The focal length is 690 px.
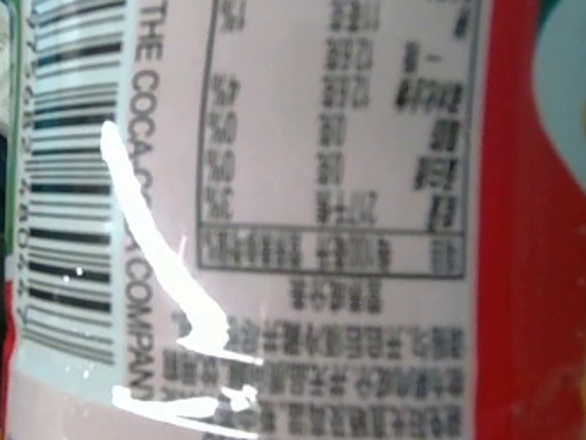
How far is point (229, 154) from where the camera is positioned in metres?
0.050

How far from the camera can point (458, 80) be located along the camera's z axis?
0.167ft

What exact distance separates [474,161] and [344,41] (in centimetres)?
1.3

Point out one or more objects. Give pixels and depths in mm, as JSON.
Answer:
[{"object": "bottle", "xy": [278, 201], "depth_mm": 49}]

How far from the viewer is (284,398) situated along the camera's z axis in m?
0.048

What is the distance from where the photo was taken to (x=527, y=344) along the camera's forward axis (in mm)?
53

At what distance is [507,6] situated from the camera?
0.170 ft

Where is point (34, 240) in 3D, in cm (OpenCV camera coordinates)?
(-2.2, 0.2, 5.7)

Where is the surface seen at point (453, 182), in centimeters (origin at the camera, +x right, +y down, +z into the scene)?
(1.2, -0.3, 5.1)

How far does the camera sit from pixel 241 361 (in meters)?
0.049

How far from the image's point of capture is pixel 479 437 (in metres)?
0.051

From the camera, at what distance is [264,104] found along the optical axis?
50 millimetres
